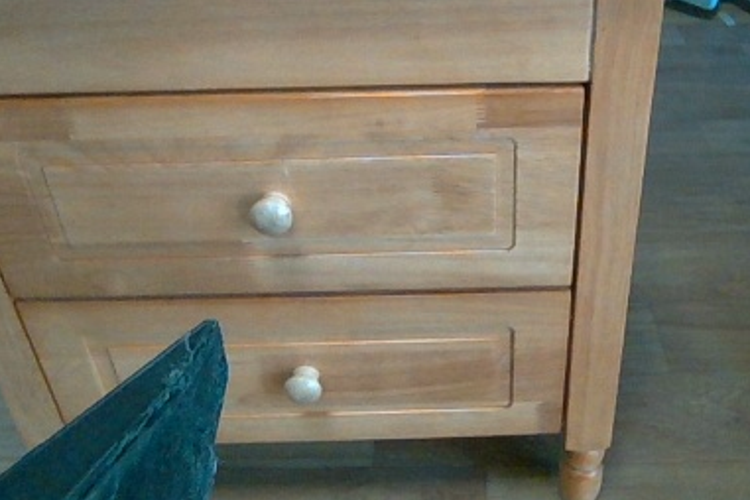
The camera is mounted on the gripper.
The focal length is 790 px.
To be in line with the drawer located at (262, 191), the fingertips should slide 0.134 meters to the left.
The forward offset of the drawer located at (262, 191) from the gripper's fingertips along the approach axis is 0.325 meters.
